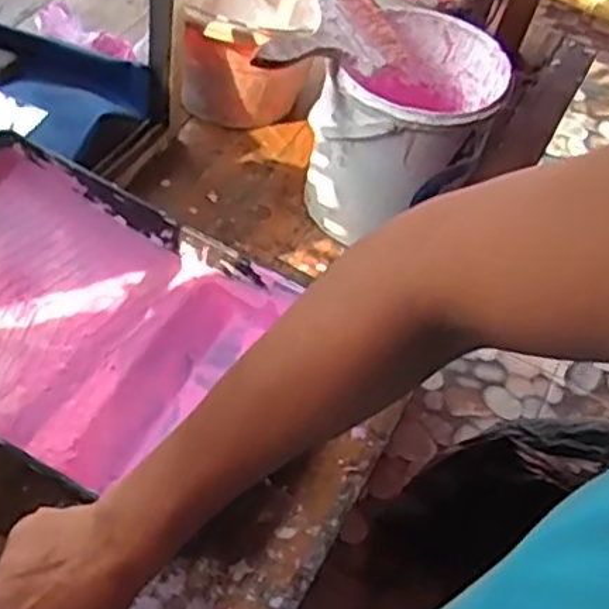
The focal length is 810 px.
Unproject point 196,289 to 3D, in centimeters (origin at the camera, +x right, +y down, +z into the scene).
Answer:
(-10.7, -1.4, 79.0)

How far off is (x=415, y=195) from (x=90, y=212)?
0.332 metres

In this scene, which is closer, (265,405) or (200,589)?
(265,405)

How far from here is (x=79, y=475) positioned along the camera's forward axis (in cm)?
65.9

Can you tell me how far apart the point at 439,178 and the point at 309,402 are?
1.680 ft

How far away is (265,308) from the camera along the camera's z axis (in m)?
0.788

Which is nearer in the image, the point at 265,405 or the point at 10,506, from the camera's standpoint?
the point at 265,405

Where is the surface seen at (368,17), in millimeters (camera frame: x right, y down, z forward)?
(62, -286, 839)

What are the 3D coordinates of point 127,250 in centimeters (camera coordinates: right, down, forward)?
(-17.4, -5.2, 78.5)

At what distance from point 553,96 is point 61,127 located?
66.4cm

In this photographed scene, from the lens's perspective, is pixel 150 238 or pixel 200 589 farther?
pixel 150 238

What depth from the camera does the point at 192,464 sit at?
0.386m

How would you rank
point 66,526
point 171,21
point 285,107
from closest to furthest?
point 66,526 → point 171,21 → point 285,107

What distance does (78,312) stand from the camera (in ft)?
2.385

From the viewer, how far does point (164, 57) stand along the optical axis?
34.79 inches

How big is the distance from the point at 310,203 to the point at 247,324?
201mm

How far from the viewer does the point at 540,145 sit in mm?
1126

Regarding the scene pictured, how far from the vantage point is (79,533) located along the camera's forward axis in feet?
1.359

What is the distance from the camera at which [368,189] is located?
2.805ft

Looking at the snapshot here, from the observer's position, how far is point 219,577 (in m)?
0.649

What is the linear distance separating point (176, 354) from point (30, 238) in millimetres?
178

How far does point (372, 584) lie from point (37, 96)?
955 mm

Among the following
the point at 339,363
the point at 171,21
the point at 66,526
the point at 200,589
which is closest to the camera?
the point at 339,363
